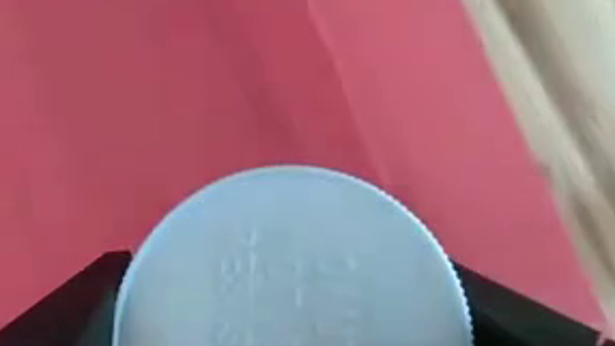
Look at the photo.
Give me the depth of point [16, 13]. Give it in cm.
21.8 cm
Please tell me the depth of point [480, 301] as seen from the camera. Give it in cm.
9.1 cm
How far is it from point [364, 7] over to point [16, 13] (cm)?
12.0 cm
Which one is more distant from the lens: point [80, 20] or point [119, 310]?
point [80, 20]
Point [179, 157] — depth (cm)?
22.4 cm
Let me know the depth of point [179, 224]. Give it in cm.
9.0 cm
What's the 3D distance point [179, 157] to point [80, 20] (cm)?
5.7 cm
